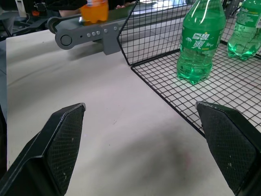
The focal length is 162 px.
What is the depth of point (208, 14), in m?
0.227
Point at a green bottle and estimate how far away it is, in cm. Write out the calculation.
Pixel: (202, 43)
Opposite edges: (180, 38), (218, 44)
Span in the image = √((218 − 180)² + (44 − 38)²) = 38 px
Actual span ≈ 5.8 cm
Depth = focal length × actual span / span in the image = 162 × 5.8 / 38 = 24.7 cm
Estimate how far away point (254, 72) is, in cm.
31.2
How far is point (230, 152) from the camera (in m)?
0.069
